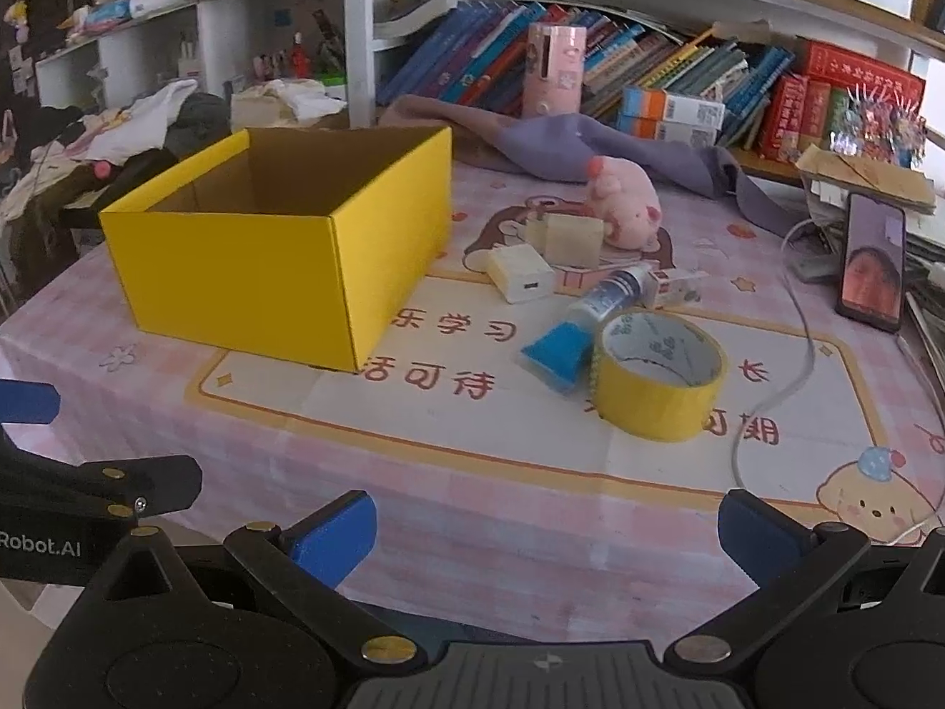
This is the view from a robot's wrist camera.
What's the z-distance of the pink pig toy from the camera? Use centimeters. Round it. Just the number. 49
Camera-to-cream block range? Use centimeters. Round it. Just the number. 47
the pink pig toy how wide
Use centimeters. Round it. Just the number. 8
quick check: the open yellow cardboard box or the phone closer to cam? open yellow cardboard box
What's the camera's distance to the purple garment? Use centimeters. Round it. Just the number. 63
